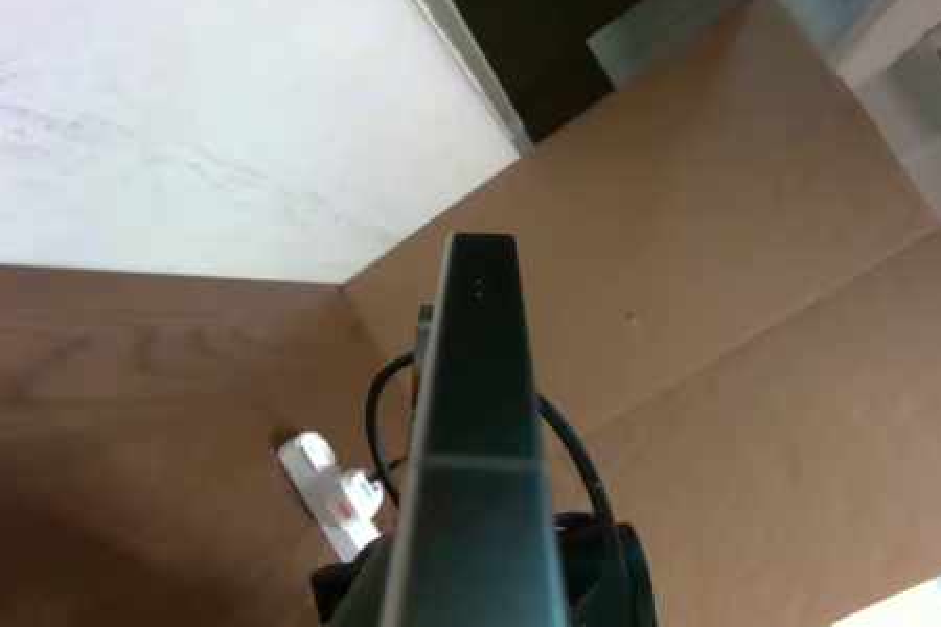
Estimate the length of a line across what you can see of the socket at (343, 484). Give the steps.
Real size ≈ 6.6 cm
Edge pixels: (308, 507), (364, 471)
Size in the image = √((364 - 308)² + (507 - 471)²) = 67 px
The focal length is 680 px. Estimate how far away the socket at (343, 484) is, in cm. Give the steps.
Distance from the camera = focal length · real size / size in the image = 680 · 6.6 / 67 = 67.0 cm
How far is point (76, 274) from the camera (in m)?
0.572
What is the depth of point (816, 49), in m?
0.897
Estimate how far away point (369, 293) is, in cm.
112.8
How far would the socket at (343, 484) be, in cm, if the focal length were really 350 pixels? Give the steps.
Distance from the camera = focal length · real size / size in the image = 350 · 6.6 / 67 = 34.5 cm
